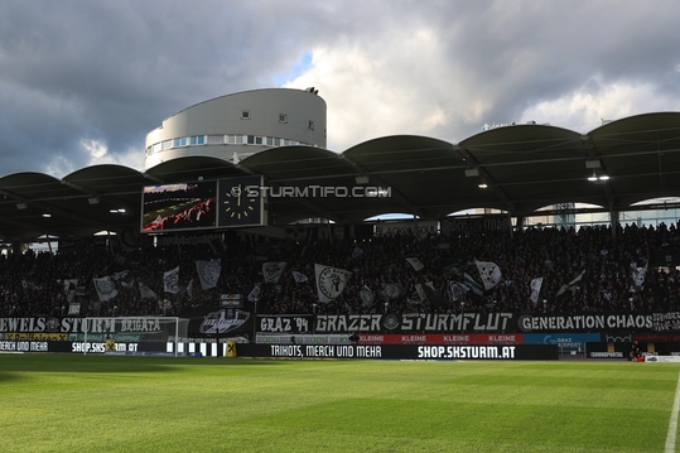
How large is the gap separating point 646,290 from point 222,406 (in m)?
35.8

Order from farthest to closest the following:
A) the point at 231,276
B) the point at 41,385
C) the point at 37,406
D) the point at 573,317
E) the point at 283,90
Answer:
the point at 283,90
the point at 231,276
the point at 573,317
the point at 41,385
the point at 37,406

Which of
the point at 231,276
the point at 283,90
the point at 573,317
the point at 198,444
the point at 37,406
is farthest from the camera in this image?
the point at 283,90

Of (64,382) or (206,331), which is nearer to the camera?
(64,382)

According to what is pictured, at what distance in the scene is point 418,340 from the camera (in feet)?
140

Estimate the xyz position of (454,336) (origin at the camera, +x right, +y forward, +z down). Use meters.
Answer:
(6.54, 42.65, 6.25)

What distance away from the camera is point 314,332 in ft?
150

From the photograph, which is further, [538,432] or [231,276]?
[231,276]

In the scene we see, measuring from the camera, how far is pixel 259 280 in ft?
168

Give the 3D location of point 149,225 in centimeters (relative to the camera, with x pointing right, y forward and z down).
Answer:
(-1198, 4569, -10)

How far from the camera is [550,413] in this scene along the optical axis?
13306mm

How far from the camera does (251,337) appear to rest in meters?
47.4

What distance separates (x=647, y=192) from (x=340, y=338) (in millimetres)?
21926

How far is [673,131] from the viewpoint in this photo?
3544 cm

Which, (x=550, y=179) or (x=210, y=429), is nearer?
(x=210, y=429)

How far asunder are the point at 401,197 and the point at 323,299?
28.5 ft

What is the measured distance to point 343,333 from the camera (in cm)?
4499

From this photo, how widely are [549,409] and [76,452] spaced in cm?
883

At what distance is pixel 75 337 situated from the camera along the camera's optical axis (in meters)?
48.8

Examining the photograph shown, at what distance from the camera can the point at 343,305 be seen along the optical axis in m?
48.4

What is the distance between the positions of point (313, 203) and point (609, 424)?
40.3 m

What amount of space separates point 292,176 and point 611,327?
65.7 ft

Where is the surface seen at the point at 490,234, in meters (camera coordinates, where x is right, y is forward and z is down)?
(10.12, 50.18, 0.47)
